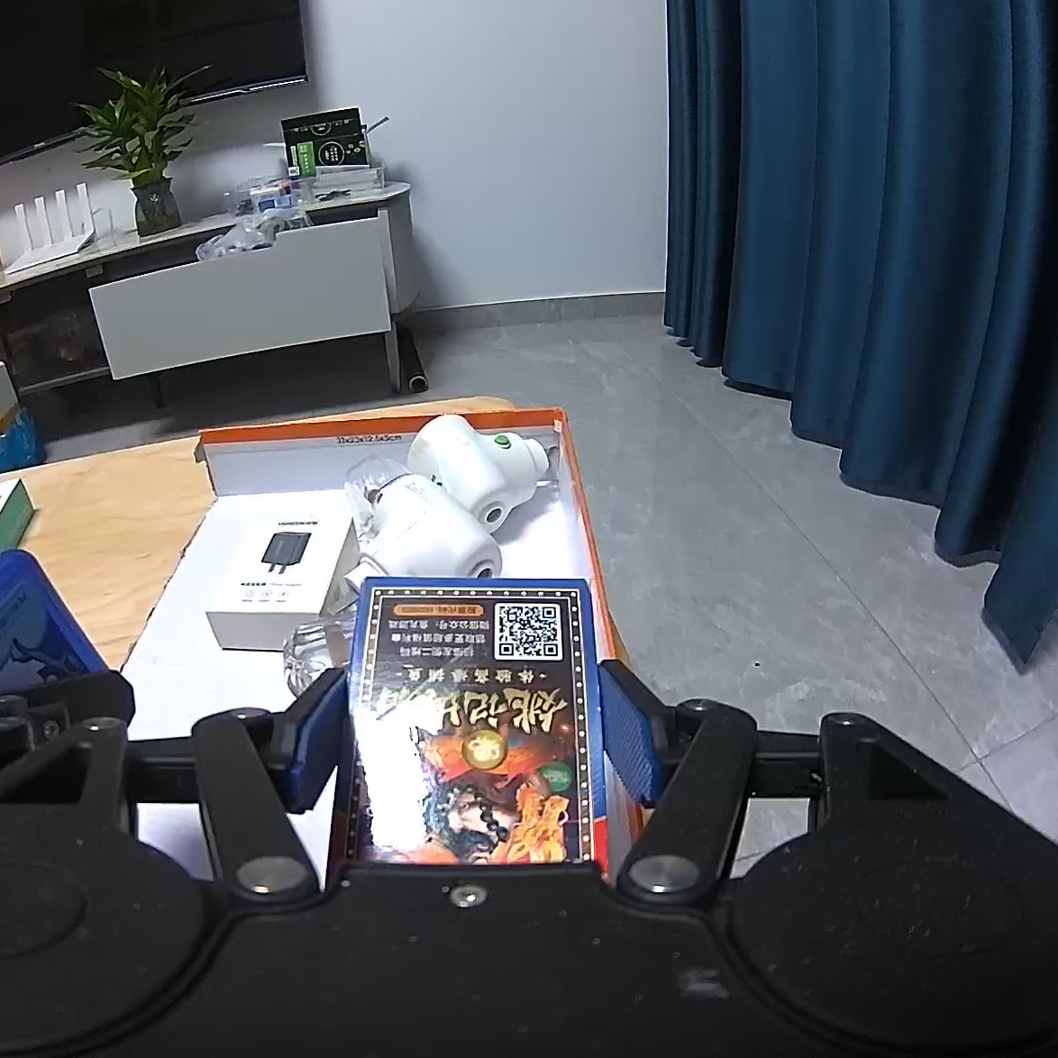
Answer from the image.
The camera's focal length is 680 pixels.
viewer distance to the small white box seen at (296, 547): 32.2cm
true distance the small white box seen at (296, 547) to the QR code seen at (526, 628): 20.4cm
the QR code physical width: 1.4cm
